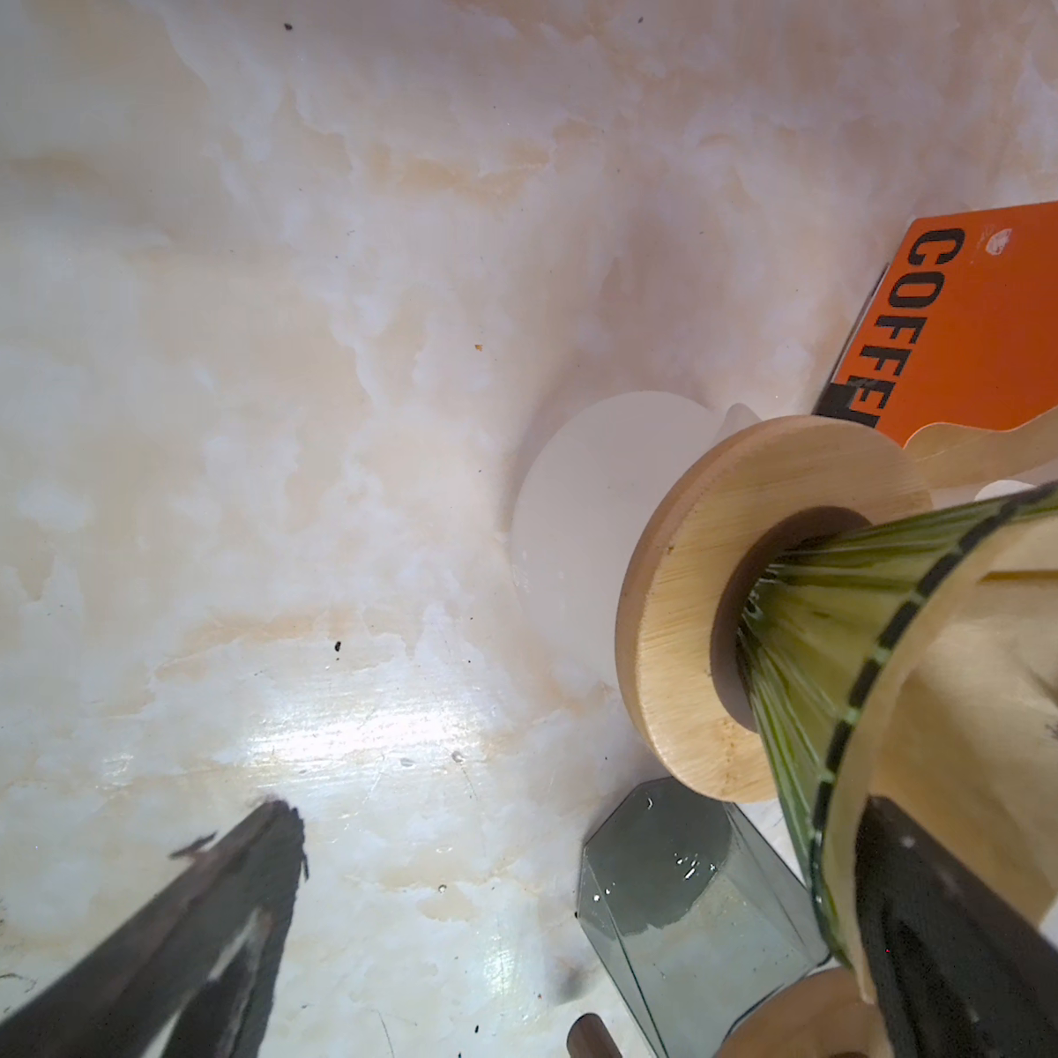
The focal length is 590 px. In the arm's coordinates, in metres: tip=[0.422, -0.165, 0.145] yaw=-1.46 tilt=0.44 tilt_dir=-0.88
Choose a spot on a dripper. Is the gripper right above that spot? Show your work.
Dripper: at (813, 641)
Spot straight below the gripper: (427, 571)
Offset right in the picture ≈ 0.050 m
Offset up in the picture ≈ 0.024 m, after correcting for the viewing angle (in raw pixels, the point is below the landing spot)
Picture right, in the arm's axes = (cos(yaw), sin(yaw)) = (cos(-1.46), sin(-1.46)) = (0.111, -0.994)
Picture up, in the arm's axes = (-sin(yaw), cos(yaw)) = (0.994, 0.111)
Move = offset right * picture right + offset up * picture up = 0.050 * (0.111, -0.994) + 0.024 * (0.994, 0.111) = (0.029, -0.047) m
Target = tip + move = (0.422, -0.165) + (0.029, -0.047) = (0.451, -0.212) m
Length of the move = sqrt(0.029^2 + (-0.047)^2) = 0.055 m
Lined up (within 0.02 m)? 0.055 >= 0.02, so no
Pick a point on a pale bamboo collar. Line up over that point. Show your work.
Pale bamboo collar: at (676, 597)
Spot straight below the gripper: (427, 571)
Offset right in the picture ≈ 0.044 m
Offset up in the picture ≈ 0.020 m, after correcting for the viewing angle (in raw pixels, the point is below the landing spot)
Picture right, in the arm's axes = (cos(yaw), sin(yaw)) = (cos(-1.46), sin(-1.46)) = (0.111, -0.994)
Picture up, in the arm's axes = (-sin(yaw), cos(yaw)) = (0.994, 0.111)
Move = offset right * picture right + offset up * picture up = 0.044 * (0.111, -0.994) + 0.020 * (0.994, 0.111) = (0.025, -0.042) m
Target = tip + move = (0.422, -0.165) + (0.025, -0.042) = (0.447, -0.207) m
Length of the move = sqrt(0.025^2 + (-0.042)^2) = 0.049 m
Lined up before the move (within 0.02 m)? 0.049 >= 0.02, so no
